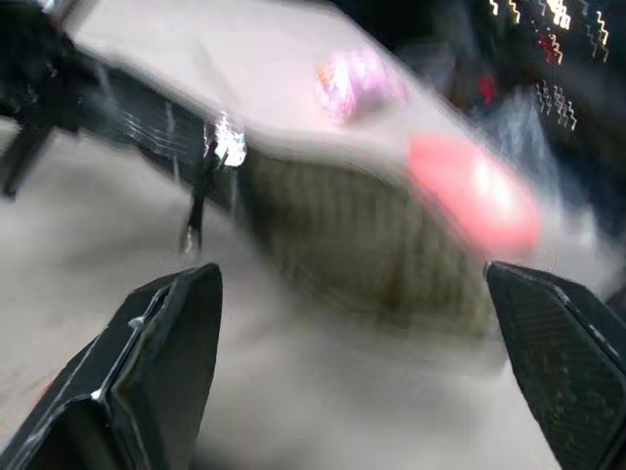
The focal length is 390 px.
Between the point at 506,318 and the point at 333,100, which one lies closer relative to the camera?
the point at 506,318

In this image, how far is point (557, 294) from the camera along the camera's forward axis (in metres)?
0.073

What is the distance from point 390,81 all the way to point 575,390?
19.41 inches

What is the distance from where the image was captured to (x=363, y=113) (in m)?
0.506

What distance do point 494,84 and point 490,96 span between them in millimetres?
32

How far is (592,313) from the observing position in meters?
0.067

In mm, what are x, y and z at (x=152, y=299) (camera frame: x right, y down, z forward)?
(-29, 12, 71)

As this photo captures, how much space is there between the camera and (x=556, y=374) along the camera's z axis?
0.234ft

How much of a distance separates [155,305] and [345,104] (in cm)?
39.6

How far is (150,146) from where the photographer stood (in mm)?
155

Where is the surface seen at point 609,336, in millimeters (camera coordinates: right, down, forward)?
(49, 16, 62)

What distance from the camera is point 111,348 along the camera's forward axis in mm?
61

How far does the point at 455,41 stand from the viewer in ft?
3.140

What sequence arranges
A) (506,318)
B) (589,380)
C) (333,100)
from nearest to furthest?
(589,380) → (506,318) → (333,100)

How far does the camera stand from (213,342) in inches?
3.56

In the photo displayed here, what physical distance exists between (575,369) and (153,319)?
74mm

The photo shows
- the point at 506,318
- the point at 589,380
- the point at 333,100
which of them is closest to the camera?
the point at 589,380

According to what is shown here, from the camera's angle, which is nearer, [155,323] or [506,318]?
[155,323]

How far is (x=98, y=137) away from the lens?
16.8 cm

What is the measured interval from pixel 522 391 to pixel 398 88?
50.4 cm

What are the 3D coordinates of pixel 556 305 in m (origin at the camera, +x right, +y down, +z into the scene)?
(0.046, 0.013, 0.071)

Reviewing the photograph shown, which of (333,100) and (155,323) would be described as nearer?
(155,323)
